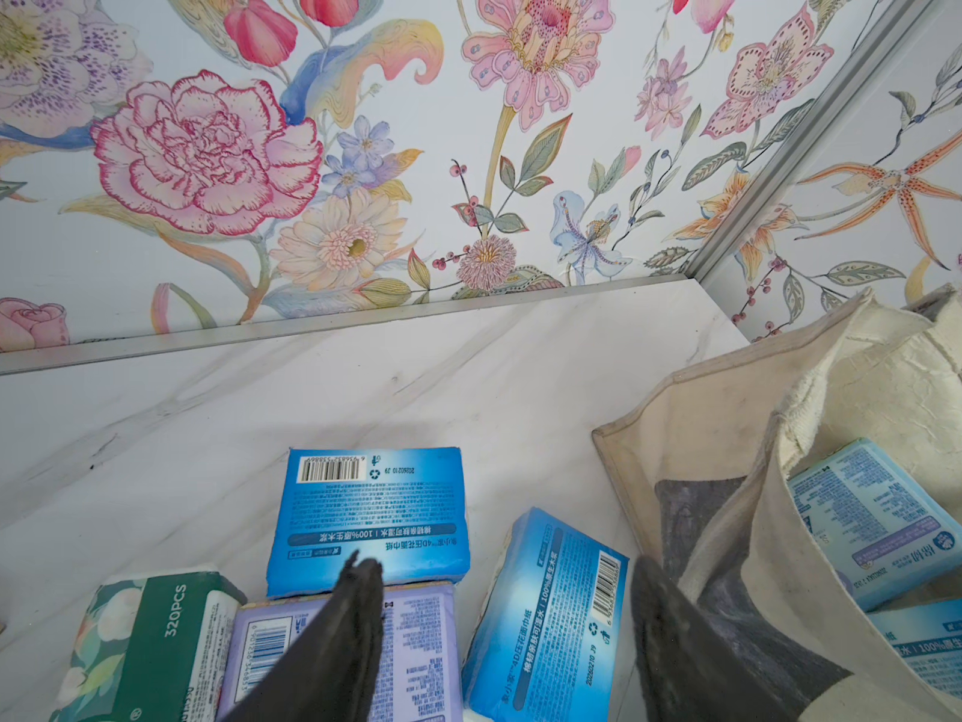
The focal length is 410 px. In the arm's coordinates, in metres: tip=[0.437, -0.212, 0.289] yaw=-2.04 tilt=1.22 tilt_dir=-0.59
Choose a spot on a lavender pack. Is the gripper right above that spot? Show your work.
Lavender pack: pixel (422, 656)
Spot straight below the gripper: (401, 679)
Error right in the picture ≈ 0.011 m
Error up in the picture ≈ 0.011 m
Picture right, in the arm's axes = (cos(yaw), sin(yaw)) = (cos(-2.04), sin(-2.04)) = (-0.452, -0.892)
Picture up, in the arm's axes = (-sin(yaw), cos(yaw)) = (0.892, -0.452)
Move = error right × picture right + error up × picture up = 0.011 × (-0.452, -0.892) + 0.011 × (0.892, -0.452) = (0.005, -0.015) m
Target = tip + move = (0.437, -0.212) + (0.005, -0.015) = (0.442, -0.227) m
Distance to move = √(0.005² + (-0.015)²) = 0.016 m
Lined up (within 0.02 m)? 0.016 < 0.02, so yes
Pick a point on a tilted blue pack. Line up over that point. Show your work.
Tilted blue pack: pixel (549, 612)
Spot straight below the gripper: (401, 679)
Error right in the picture ≈ 0.095 m
Error up in the picture ≈ 0.036 m
Picture right, in the arm's axes = (cos(yaw), sin(yaw)) = (cos(-2.04), sin(-2.04)) = (-0.452, -0.892)
Picture up, in the arm's axes = (-sin(yaw), cos(yaw)) = (0.892, -0.452)
Move = error right × picture right + error up × picture up = 0.095 × (-0.452, -0.892) + 0.036 × (0.892, -0.452) = (-0.011, -0.101) m
Target = tip + move = (0.437, -0.212) + (-0.011, -0.101) = (0.426, -0.313) m
Distance to move = √((-0.011)² + (-0.101)²) = 0.102 m
Lined up already (within 0.02 m)? 0.102 ≥ 0.02, so no
